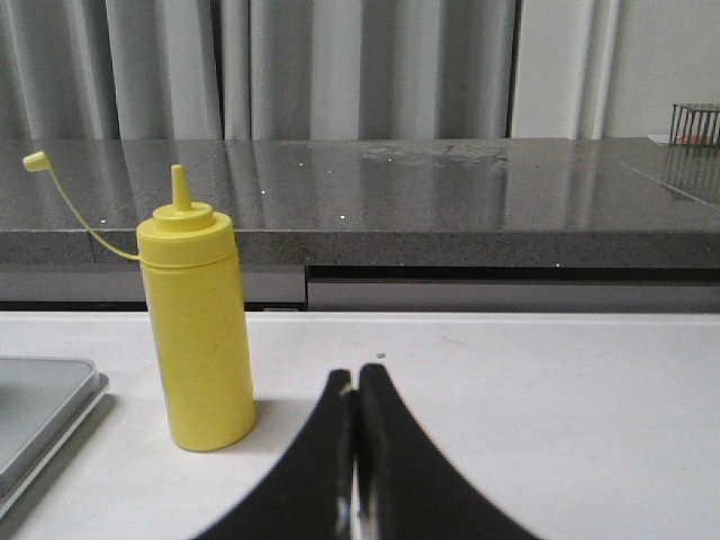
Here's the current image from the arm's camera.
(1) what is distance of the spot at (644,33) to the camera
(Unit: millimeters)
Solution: ~1057 millimeters
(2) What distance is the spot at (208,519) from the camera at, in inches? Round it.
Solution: ~14 inches
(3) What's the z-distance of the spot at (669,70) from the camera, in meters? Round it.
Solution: ~1.08 meters
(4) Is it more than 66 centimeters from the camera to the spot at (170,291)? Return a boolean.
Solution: false
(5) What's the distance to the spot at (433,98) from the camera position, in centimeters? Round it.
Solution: ~114 centimeters
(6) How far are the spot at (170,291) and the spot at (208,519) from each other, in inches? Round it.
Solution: ~6 inches
